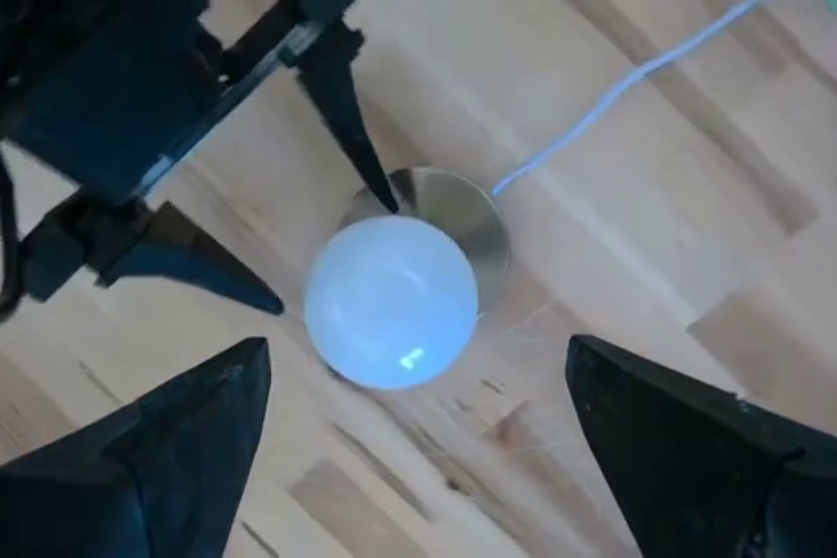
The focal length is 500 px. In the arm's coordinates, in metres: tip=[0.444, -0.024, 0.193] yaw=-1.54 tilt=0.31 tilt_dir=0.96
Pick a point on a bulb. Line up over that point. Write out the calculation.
Bulb: at (391, 299)
Going straight down, the gripper lands at: (454, 304)
Offset right in the picture ≈ -0.021 m
Offset up in the picture ≈ 0.002 m
Picture right, in the arm's axes = (cos(yaw), sin(yaw)) = (cos(-1.54), sin(-1.54)) = (0.031, -1.000)
Picture up, in the arm's axes = (-sin(yaw), cos(yaw)) = (1.000, 0.031)
Move = offset right * picture right + offset up * picture up = -0.021 * (0.031, -1.000) + 0.002 * (1.000, 0.031) = (0.001, 0.021) m
New position = tip + move = (0.444, -0.024) + (0.001, 0.021) = (0.445, -0.003) m
Distance to move = sqrt(0.001^2 + 0.021^2) = 0.021 m
Lined up to begin with (within 0.02 m)? 0.021 >= 0.02, so no
